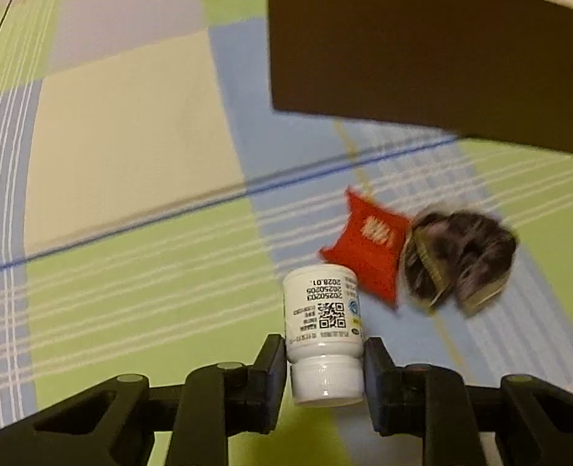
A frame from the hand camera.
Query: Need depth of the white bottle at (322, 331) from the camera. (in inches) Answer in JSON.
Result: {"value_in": 5.6}
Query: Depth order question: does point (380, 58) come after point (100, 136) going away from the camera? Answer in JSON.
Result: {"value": false}
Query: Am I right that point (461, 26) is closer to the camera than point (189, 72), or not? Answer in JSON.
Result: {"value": true}
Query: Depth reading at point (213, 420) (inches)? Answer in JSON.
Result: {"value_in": 3.1}
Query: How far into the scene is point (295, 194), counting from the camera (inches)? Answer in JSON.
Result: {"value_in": 10.7}
